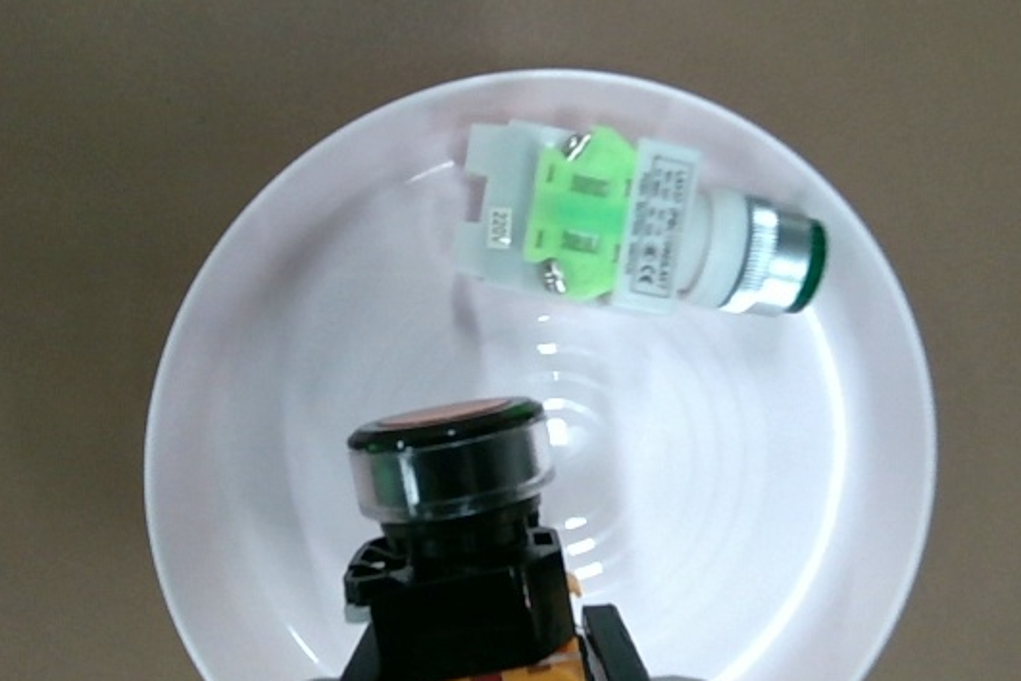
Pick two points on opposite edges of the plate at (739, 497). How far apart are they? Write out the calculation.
Physical size ≈ 18.0 cm
Edges: (152, 399), (930, 394)
Apparent size = √((930 − 152)² + (399 − 394)²) = 778 px
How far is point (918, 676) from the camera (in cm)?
21.2
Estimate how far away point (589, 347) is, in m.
0.187
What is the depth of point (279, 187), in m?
0.158
